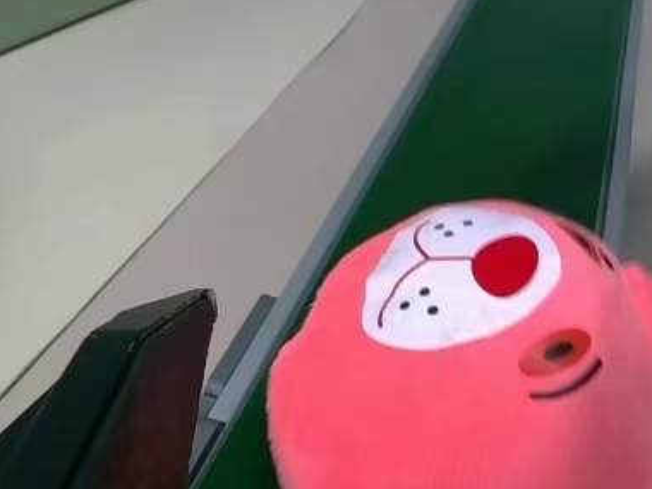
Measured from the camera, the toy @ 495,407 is 126 mm away.
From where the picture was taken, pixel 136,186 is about 340 mm away.
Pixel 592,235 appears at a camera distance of 197 mm.
